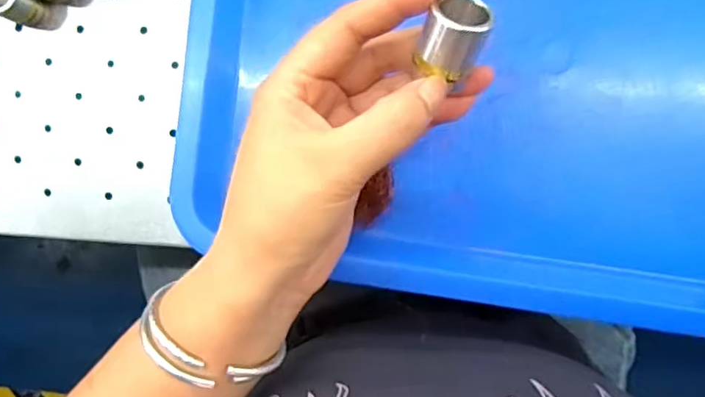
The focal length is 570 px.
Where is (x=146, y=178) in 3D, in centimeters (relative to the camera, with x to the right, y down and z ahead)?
(-12.5, -1.2, 32.7)

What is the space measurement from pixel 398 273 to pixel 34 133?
23.3 centimetres

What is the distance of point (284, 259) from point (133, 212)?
0.517 feet

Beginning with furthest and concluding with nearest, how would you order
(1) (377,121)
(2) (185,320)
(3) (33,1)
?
(3) (33,1), (2) (185,320), (1) (377,121)

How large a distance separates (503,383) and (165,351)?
0.524ft

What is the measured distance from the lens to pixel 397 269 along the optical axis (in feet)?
0.988

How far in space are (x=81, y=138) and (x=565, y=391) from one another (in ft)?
0.958

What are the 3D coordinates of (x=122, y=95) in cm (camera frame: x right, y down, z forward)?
(-13.8, -6.2, 32.4)

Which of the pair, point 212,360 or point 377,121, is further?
point 212,360

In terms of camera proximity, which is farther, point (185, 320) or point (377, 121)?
point (185, 320)

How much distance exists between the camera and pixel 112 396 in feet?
0.792

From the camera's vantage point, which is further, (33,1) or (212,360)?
(33,1)

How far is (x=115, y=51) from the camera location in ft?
1.058

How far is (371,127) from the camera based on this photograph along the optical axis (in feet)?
0.671

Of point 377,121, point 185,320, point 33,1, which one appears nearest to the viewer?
point 377,121

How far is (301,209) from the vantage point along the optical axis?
0.205 metres

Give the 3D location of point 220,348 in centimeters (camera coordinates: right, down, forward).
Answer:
(-5.6, 6.3, 22.9)

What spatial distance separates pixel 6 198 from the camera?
32.6 cm

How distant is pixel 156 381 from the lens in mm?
239

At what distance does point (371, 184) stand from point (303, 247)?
0.089 meters

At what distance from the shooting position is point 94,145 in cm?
32.6

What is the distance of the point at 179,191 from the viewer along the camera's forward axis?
0.980 ft
